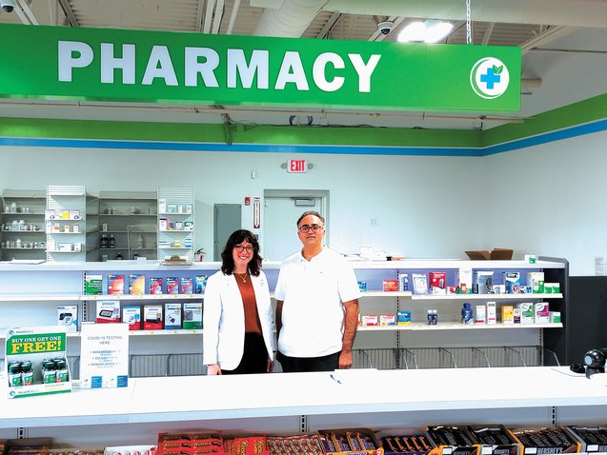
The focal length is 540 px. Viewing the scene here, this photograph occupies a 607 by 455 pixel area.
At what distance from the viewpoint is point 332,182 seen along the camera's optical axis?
10.9 meters

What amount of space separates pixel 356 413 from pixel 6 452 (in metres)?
1.59

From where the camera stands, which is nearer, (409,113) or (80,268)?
(80,268)

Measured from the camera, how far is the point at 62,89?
2.73 m

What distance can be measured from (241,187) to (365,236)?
2703 mm

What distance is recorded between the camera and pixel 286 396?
97.0 inches

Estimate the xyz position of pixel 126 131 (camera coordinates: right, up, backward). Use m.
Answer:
(-3.40, 1.84, -10.19)

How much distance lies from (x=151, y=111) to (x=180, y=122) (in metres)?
0.68

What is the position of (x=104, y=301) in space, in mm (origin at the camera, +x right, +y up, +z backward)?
(-1878, -696, -4996)

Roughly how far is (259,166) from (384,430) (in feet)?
27.6

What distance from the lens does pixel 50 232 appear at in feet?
30.0

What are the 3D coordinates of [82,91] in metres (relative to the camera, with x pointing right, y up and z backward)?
(-1.14, 0.70, -2.74)

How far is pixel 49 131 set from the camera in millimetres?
9922

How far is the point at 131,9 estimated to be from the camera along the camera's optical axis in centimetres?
714

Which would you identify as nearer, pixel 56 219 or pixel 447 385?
pixel 447 385

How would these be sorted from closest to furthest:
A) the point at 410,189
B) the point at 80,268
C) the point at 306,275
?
the point at 306,275
the point at 80,268
the point at 410,189

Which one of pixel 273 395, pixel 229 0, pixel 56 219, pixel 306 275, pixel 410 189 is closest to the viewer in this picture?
pixel 273 395

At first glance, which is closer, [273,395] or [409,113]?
[273,395]

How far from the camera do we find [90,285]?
197 inches

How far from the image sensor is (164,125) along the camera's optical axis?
10328 millimetres

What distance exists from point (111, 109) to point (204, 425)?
8709 mm

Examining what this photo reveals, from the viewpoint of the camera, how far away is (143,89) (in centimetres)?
279

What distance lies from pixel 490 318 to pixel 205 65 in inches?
167
